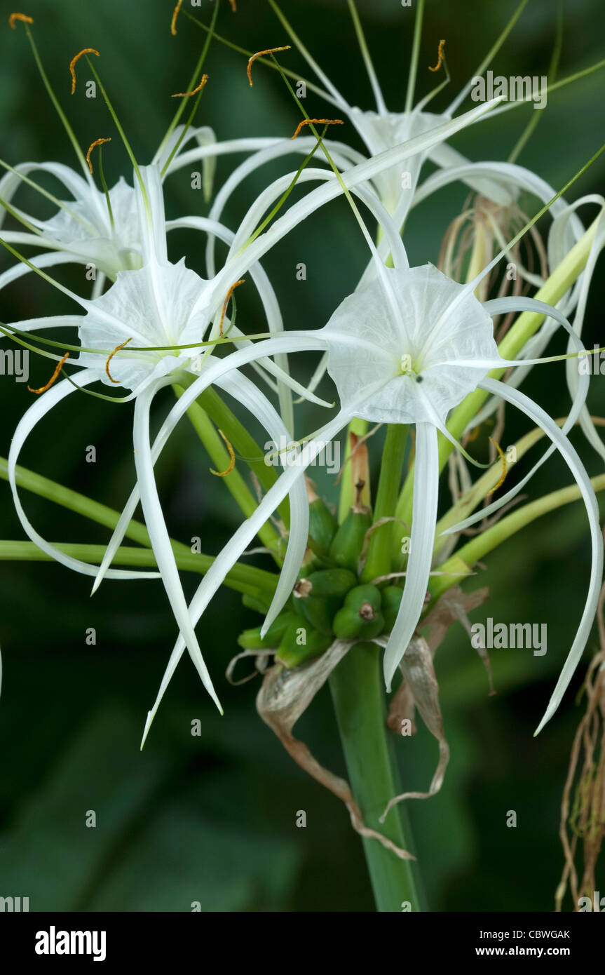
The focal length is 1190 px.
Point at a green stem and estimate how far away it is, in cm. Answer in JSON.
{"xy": [372, 772], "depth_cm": 42.1}
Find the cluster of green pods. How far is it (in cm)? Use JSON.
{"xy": [329, 594], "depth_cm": 38.9}
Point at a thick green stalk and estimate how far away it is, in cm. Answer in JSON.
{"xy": [507, 351], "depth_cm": 39.1}
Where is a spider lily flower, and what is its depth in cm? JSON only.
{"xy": [420, 388], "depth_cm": 32.8}
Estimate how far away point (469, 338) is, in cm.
32.6
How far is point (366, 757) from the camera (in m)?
0.421
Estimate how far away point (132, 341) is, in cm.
34.2
